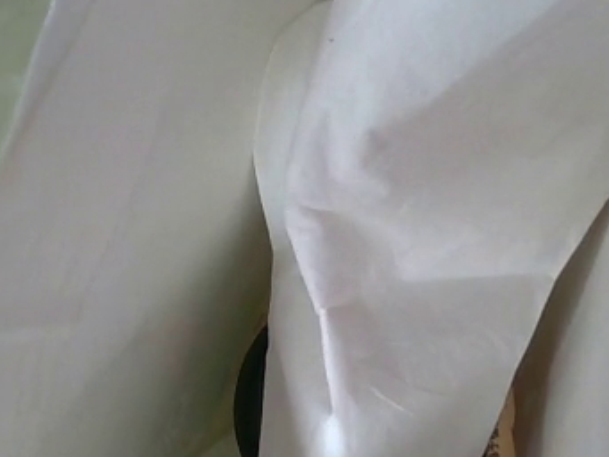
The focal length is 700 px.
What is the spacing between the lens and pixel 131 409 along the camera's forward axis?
0.201 metres

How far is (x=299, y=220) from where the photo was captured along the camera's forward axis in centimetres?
15.6

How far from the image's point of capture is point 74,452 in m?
0.172

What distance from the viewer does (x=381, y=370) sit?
0.167m

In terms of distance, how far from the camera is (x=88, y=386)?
172 mm

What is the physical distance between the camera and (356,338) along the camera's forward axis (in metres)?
0.165

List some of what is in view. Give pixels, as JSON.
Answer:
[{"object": "bag", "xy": [81, 315]}, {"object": "crumpled white napkin", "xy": [440, 225]}]

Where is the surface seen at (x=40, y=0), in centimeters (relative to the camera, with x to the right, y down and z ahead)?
(-14.0, -12.0, 40.3)

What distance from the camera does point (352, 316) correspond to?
0.163 m

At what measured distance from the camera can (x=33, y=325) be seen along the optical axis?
0.144 m
